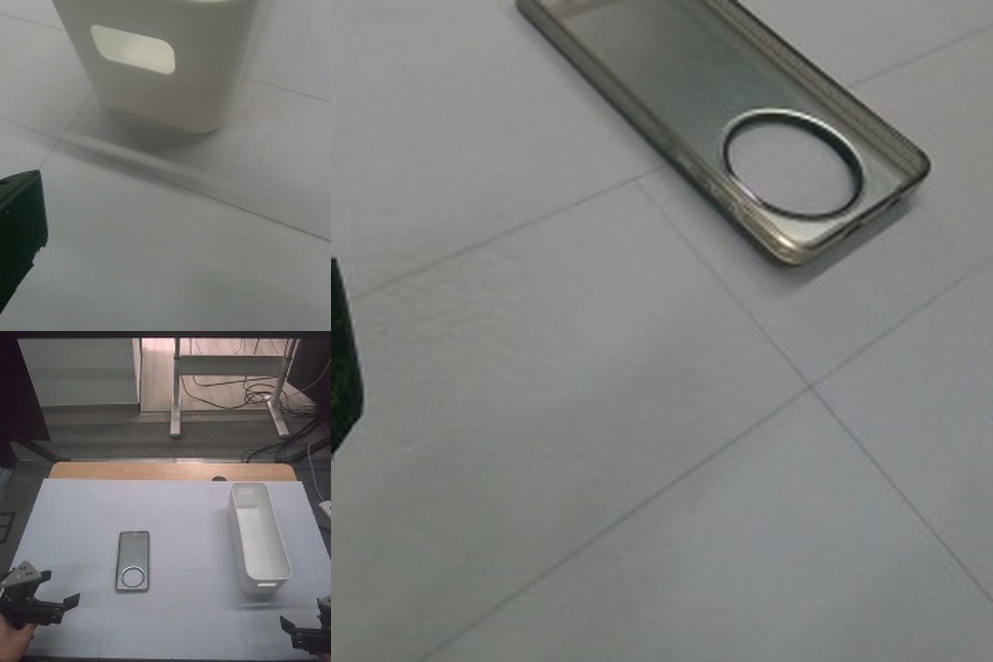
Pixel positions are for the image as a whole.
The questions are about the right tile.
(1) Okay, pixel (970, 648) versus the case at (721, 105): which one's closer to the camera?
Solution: pixel (970, 648)
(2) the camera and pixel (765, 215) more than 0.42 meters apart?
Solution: Nope
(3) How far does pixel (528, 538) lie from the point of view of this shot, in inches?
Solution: 6.3
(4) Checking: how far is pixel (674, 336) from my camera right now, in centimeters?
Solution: 19.7
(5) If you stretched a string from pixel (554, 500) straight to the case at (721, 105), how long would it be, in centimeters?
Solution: 16.7
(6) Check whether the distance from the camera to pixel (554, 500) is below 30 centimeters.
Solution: Yep
